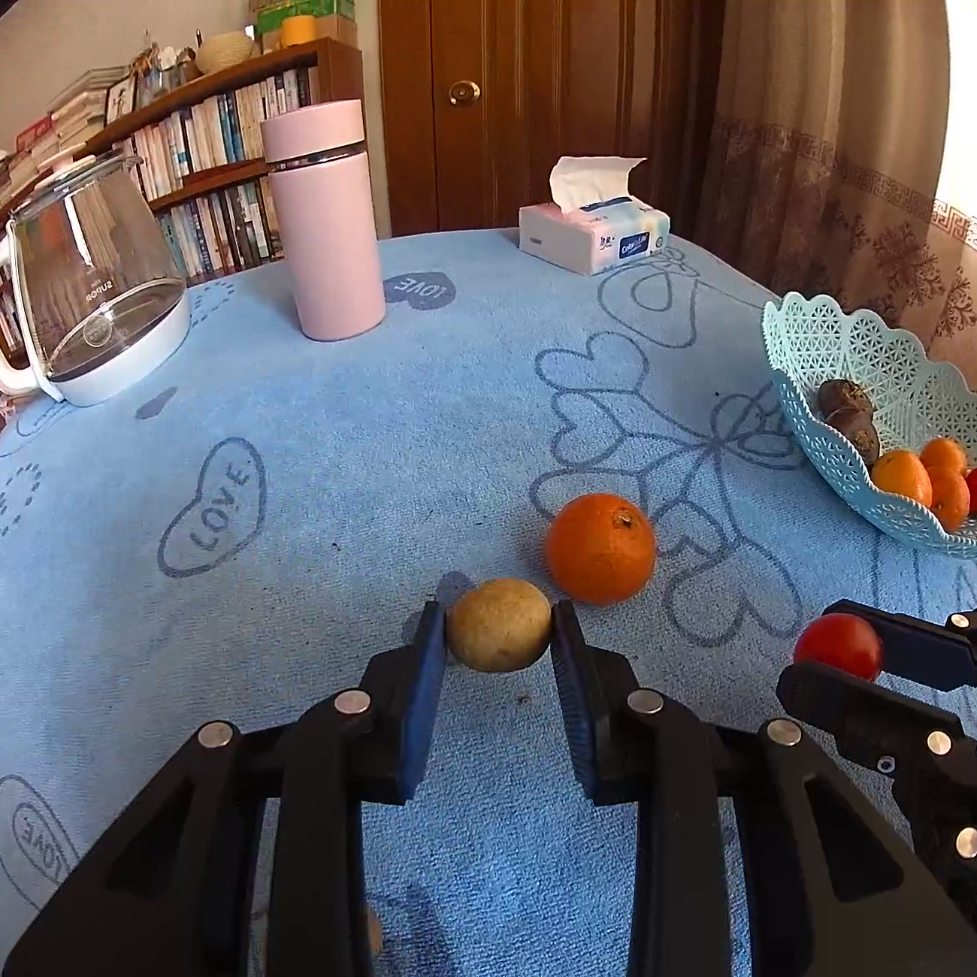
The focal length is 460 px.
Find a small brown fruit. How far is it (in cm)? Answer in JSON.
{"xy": [496, 629], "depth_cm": 11.1}
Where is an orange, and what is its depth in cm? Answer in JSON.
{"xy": [600, 544], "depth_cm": 14.7}
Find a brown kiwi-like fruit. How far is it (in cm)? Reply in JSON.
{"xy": [834, 394], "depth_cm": 22.6}
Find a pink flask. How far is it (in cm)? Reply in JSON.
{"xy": [316, 157], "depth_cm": 19.8}
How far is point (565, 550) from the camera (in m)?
0.153
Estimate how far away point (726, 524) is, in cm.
18.8
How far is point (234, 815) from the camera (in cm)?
5.1
